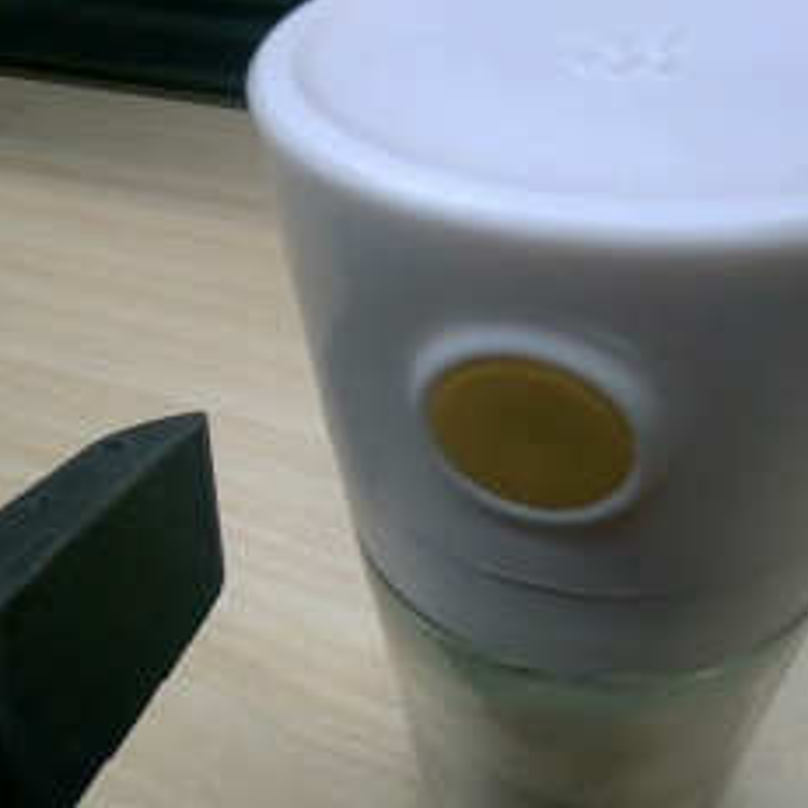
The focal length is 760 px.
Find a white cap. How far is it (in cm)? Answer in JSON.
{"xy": [645, 176], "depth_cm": 4.3}
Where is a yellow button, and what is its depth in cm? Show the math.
Position in the image: (533, 431)
Endpoints: (435, 386), (623, 480)
Size in pixels = √((623 - 435)² + (480 - 386)²) = 210 px
True size ≈ 1.3 cm
Depth = focal length × true size / size in pixels = 760 × 1.3 / 210 = 4.7 cm
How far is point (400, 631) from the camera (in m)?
0.08
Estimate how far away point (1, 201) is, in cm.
29.6
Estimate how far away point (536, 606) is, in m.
0.06
